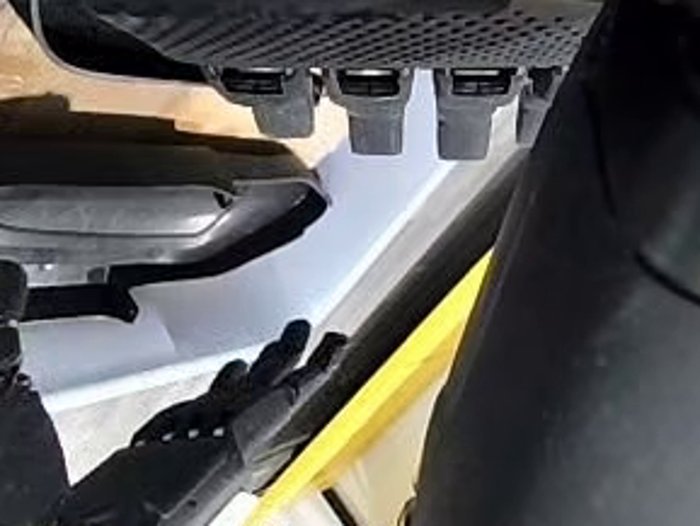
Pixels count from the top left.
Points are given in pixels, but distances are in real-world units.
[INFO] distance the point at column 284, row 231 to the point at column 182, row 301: 88 mm
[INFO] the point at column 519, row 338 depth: 74 mm
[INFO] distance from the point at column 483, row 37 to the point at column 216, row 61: 43 mm
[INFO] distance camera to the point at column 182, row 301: 560 mm
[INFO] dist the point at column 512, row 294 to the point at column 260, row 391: 330 mm
